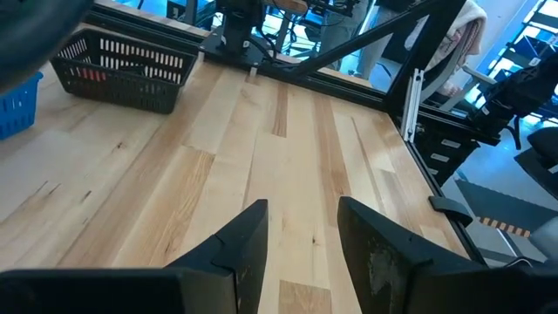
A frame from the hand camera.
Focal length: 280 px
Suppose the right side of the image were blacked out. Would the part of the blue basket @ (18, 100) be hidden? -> No.
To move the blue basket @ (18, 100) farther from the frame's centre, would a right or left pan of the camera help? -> Right.
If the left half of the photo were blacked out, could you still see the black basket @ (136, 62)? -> No.
